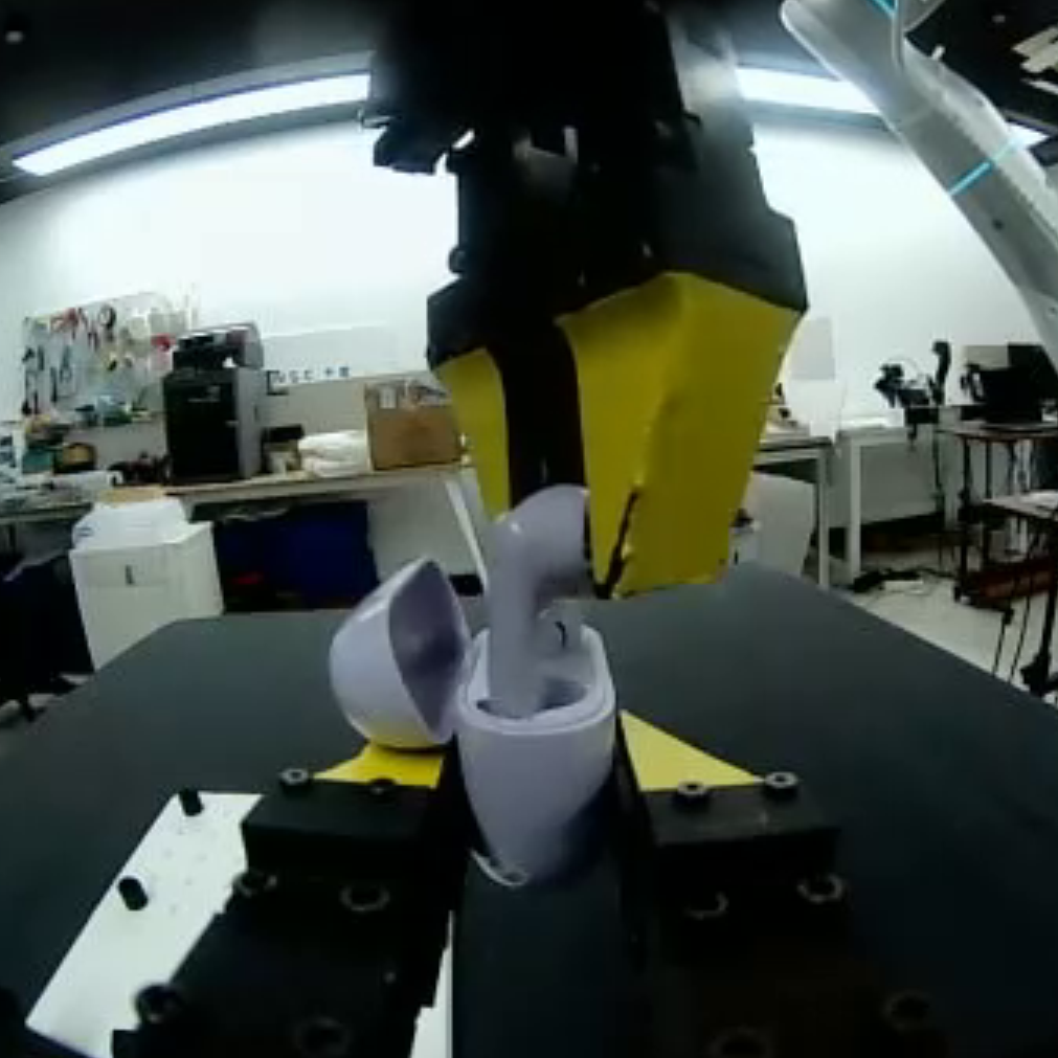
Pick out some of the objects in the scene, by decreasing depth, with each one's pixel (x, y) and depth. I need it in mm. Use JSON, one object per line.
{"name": "black coffee machine", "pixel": [215, 390], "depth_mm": 2447}
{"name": "cardboard box", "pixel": [412, 422], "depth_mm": 2398}

